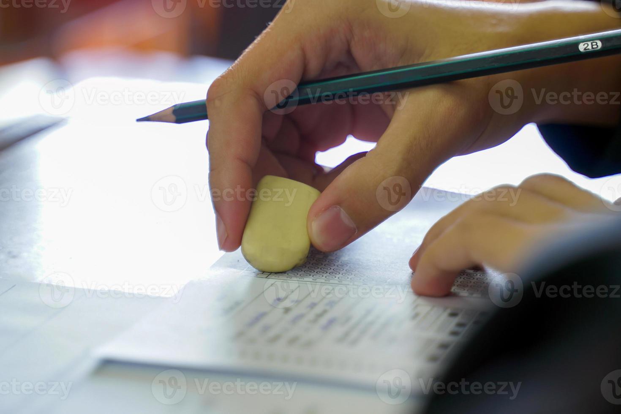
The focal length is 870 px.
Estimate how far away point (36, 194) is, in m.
0.371
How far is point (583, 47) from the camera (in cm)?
31.0
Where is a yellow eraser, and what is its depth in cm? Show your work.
Pixel: (277, 225)
Opposite edges: (268, 271), (287, 178)
Size in the image = √((287 - 268)² + (271 - 178)²) = 95 px
Real size ≈ 3.4 cm
Depth = focal length · real size / size in the image = 870 · 3.4 / 95 = 31.1 cm
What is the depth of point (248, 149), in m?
0.336
